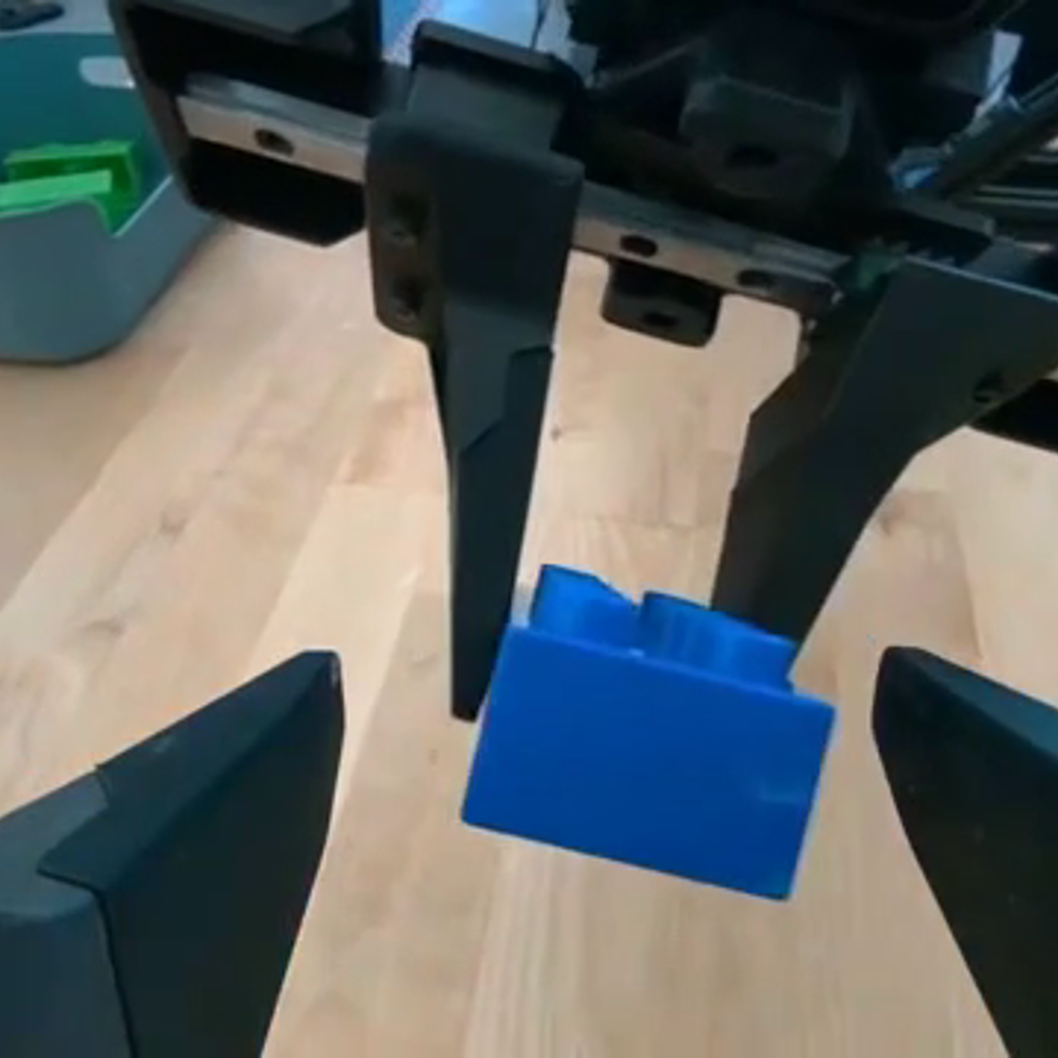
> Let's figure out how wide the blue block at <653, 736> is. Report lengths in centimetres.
Best guess: 3 centimetres.
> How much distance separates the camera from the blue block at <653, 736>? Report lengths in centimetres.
The camera is 9 centimetres from the blue block at <653, 736>.
